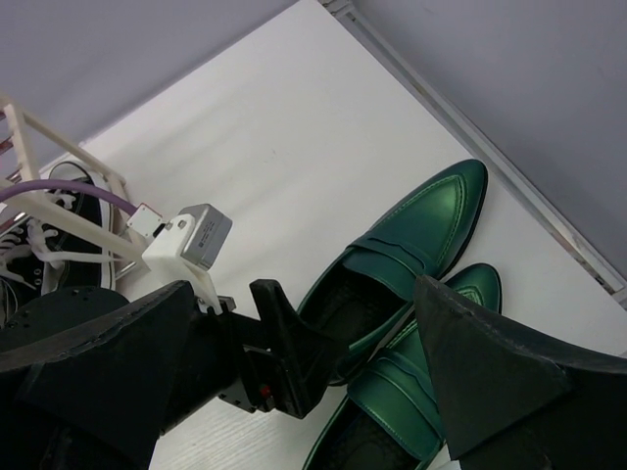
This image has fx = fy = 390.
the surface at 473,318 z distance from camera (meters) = 0.098
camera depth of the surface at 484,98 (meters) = 0.480
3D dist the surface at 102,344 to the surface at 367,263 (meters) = 0.307
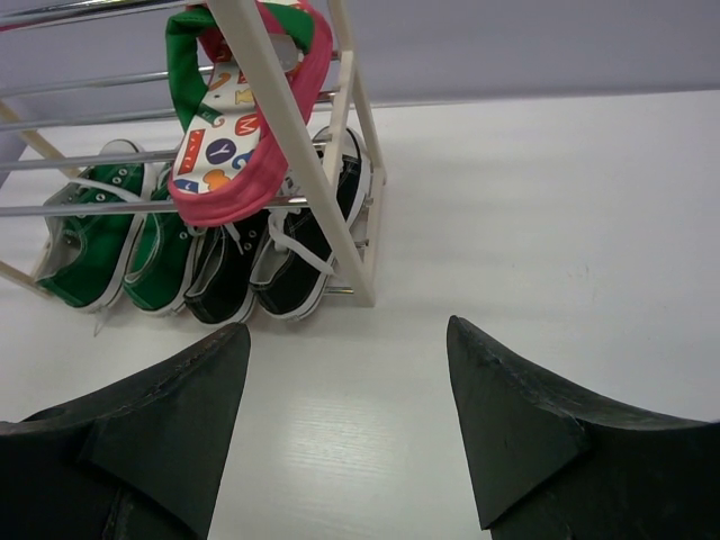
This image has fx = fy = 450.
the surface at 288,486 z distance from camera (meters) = 0.425
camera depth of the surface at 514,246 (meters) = 0.493
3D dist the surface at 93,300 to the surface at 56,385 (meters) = 0.125
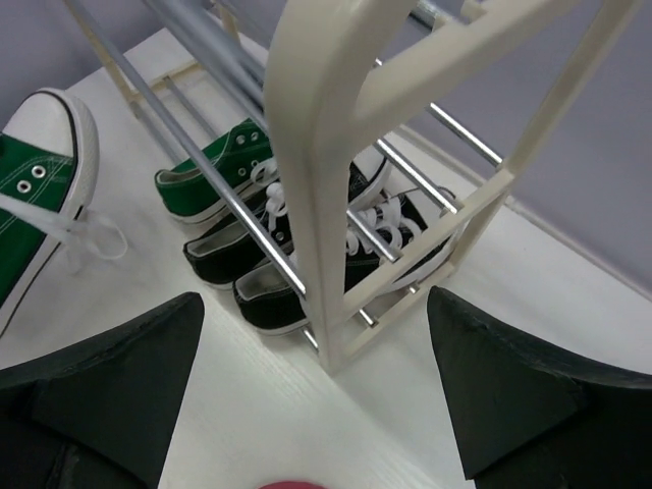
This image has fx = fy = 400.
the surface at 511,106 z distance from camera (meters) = 0.421
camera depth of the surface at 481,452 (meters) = 0.098
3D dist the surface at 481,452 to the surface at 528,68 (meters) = 0.387
